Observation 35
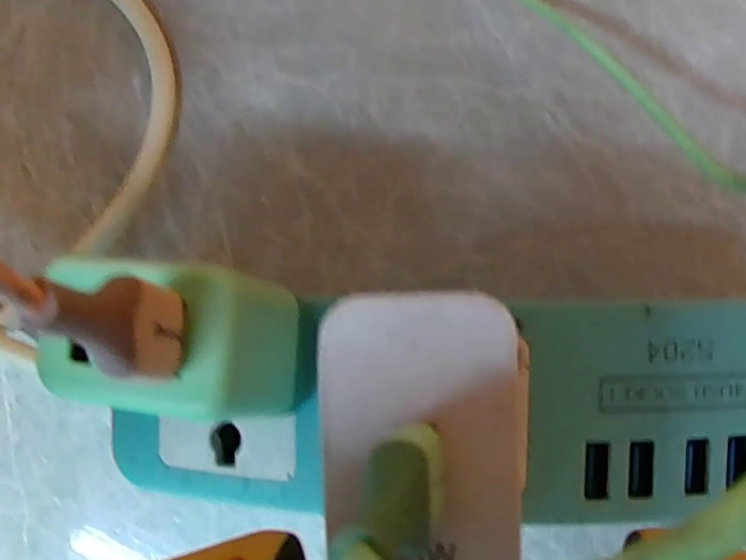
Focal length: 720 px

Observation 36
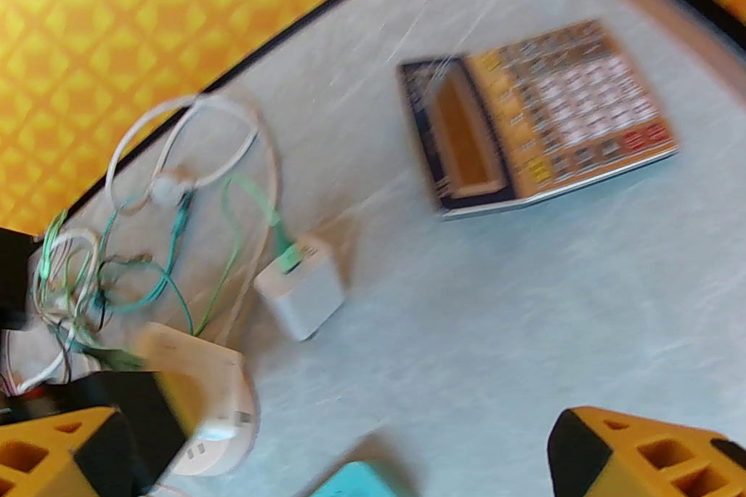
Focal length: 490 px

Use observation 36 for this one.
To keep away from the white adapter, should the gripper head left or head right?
right
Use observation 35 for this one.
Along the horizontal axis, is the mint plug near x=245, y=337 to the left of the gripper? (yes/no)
yes
